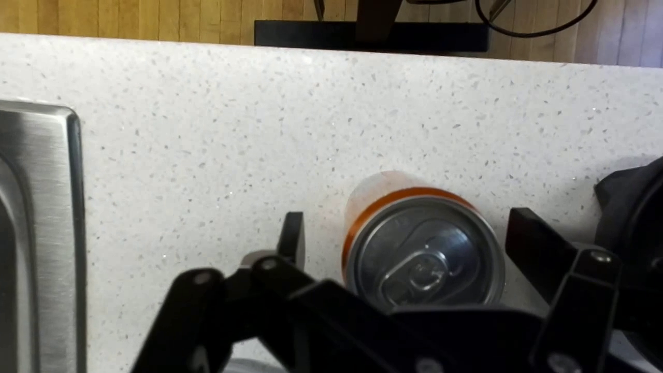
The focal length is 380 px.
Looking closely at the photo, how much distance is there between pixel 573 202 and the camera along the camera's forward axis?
0.758 ft

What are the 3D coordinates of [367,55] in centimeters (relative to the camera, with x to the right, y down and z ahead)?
(2.0, -7.9, 22.7)

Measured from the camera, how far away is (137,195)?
9.43 inches

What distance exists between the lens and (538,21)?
101.6 centimetres

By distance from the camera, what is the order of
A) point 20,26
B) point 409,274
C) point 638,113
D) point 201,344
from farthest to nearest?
1. point 20,26
2. point 638,113
3. point 409,274
4. point 201,344

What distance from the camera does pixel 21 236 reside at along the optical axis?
0.241 m

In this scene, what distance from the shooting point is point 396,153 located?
232mm

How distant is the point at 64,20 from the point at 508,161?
1300 millimetres

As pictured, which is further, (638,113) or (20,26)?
(20,26)

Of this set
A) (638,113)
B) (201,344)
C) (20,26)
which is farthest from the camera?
(20,26)

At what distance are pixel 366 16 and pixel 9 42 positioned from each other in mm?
640

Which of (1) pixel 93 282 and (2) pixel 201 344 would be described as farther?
(1) pixel 93 282

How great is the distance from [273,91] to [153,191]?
98mm

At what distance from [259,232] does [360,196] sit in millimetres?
69

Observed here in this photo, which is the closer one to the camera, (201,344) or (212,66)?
(201,344)

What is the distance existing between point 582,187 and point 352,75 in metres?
0.155

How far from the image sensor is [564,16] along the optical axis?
1012 mm

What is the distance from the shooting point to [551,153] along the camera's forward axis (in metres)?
0.229

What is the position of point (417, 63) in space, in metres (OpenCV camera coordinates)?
(0.049, -0.074, 0.227)

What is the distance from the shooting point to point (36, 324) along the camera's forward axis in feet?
0.806

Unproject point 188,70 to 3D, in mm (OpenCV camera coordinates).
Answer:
(-89, -71, 231)

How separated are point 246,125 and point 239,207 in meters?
0.051

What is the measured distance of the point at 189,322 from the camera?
3.60 inches
